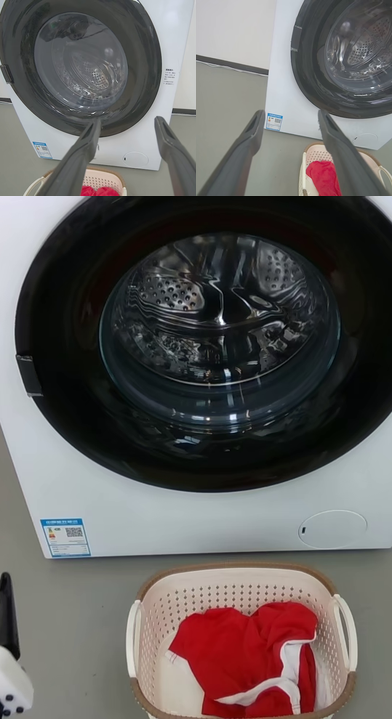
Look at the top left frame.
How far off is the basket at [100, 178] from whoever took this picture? Estimated at 50.0 cm.
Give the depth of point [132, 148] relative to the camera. Looks like 55.0 cm.
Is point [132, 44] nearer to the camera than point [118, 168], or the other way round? Point [132, 44] is the nearer one.
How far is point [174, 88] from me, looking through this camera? About 37.3 cm.
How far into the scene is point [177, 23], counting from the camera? I'd estimate 29.1 cm.
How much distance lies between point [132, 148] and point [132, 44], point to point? Somewhere around 41.3 cm.
